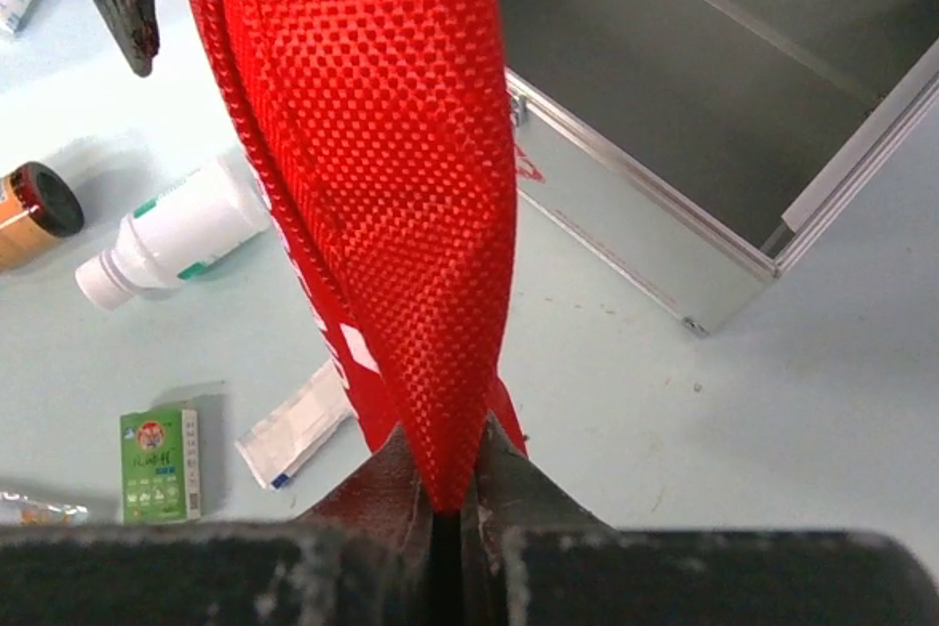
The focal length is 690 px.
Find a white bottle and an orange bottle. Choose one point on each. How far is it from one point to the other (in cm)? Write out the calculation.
White bottle: pixel (181, 232), depth ≈ 35.1 cm
Orange bottle: pixel (7, 224), depth ≈ 36.6 cm
Offset in the image plane ≈ 10.1 cm
Depth offset = 36.6 − 35.1 = 1.5 cm
Straight-line distance = √(offset in the image plane² + depth offset²) = √(10.1² + 1.5²) = 10.2 cm
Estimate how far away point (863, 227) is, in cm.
34.4
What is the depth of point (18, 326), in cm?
39.8
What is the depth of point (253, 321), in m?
0.378
